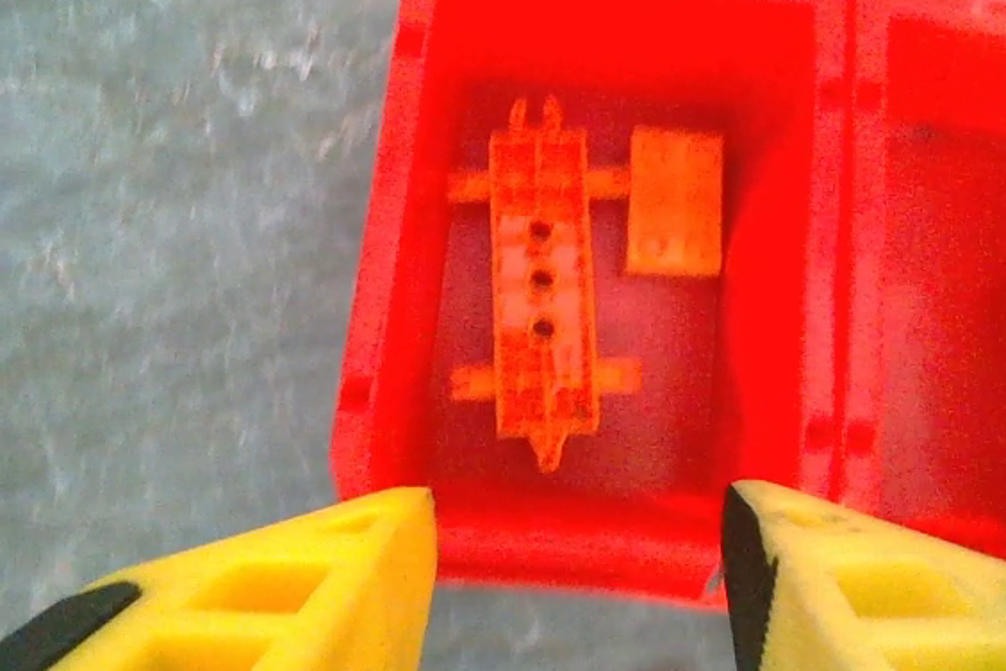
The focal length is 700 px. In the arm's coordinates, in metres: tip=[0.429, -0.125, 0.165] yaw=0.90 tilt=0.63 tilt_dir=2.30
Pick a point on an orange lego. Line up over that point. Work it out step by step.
Orange lego: pixel (675, 165)
Spot straight below the gripper: (527, 442)
Offset right in the picture ≈ 0.051 m
Offset up in the picture ≈ 0.090 m
Picture right, in the arm's axes = (cos(yaw), sin(yaw)) = (cos(0.90), sin(0.90)) = (0.622, 0.783)
Picture up, in the arm's axes = (-sin(yaw), cos(yaw)) = (-0.783, 0.622)
Move = offset right × picture right + offset up × picture up = 0.051 × (0.622, 0.783) + 0.090 × (-0.783, 0.622) = (-0.039, 0.096) m
Goal = tip + move = (0.429, -0.125) + (-0.039, 0.096) = (0.390, -0.029) m
Length of the move = √((-0.039)² + 0.096²) = 0.104 m
Lined up already (within 0.02 m)? 0.104 ≥ 0.02, so no
